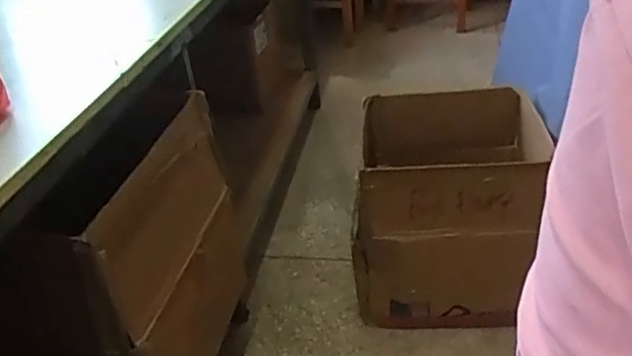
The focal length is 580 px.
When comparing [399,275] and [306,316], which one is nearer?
[399,275]

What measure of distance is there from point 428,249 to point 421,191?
0.496 feet

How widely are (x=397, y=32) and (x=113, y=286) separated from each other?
234.9cm

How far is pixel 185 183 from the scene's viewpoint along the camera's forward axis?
3.117 feet

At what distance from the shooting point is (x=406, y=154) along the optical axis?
1378mm

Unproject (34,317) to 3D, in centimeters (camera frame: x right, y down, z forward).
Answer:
(-36.3, 18.0, 74.8)

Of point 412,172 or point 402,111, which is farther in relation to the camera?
point 402,111

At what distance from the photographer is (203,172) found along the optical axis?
1026mm

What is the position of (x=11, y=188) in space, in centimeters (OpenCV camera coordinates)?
(-30.3, 1.1, 58.3)

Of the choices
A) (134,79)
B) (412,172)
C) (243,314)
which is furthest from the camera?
(243,314)

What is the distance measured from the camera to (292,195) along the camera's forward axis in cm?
193.4

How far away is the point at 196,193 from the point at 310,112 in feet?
3.948

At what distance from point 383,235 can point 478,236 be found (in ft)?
0.648

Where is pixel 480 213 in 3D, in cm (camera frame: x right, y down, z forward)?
(32.9, 7.0, 116.0)

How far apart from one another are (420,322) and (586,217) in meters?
1.153

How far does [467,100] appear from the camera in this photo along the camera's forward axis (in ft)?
4.422

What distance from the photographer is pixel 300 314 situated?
1.418 m

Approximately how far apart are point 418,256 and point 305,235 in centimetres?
50.8

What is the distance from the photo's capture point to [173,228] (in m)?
0.923

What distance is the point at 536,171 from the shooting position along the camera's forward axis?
1.120 meters

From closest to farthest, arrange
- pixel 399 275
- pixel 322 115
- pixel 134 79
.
pixel 134 79
pixel 399 275
pixel 322 115

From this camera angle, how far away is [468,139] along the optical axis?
138.8cm
